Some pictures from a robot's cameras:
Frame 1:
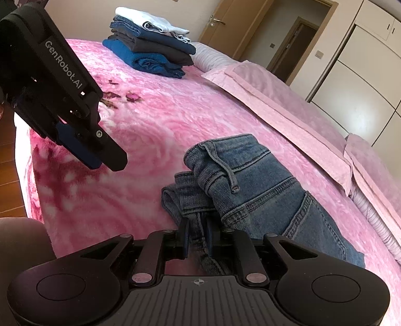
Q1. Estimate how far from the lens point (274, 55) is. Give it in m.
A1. 2.965 m

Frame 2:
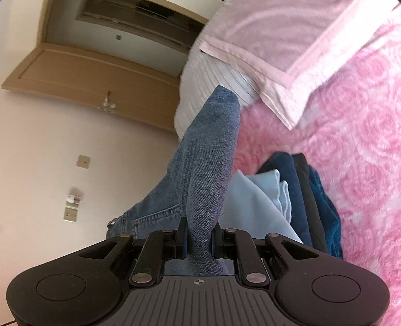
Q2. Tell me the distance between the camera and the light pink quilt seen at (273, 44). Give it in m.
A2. 0.337 m

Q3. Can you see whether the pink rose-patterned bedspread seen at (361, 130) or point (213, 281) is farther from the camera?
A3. the pink rose-patterned bedspread seen at (361, 130)

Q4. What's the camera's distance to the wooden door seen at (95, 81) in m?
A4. 1.451 m

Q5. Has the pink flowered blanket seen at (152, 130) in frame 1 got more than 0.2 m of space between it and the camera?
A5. yes

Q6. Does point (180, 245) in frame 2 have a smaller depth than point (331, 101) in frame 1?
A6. yes

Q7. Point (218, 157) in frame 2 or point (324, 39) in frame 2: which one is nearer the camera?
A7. point (218, 157) in frame 2

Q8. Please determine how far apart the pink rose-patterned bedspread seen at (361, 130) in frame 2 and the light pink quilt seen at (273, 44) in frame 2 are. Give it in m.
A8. 0.253 m

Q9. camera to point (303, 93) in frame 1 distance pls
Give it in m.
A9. 1.912 m

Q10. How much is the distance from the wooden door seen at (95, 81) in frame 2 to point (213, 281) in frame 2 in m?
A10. 1.859 m

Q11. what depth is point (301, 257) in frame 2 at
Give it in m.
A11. 0.068 m

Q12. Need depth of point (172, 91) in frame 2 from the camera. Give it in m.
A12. 1.976 m

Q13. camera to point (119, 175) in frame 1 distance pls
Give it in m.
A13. 0.191 m

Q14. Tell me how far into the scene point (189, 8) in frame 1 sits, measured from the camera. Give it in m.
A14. 1.503 m

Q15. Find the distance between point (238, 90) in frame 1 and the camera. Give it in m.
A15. 0.738 m

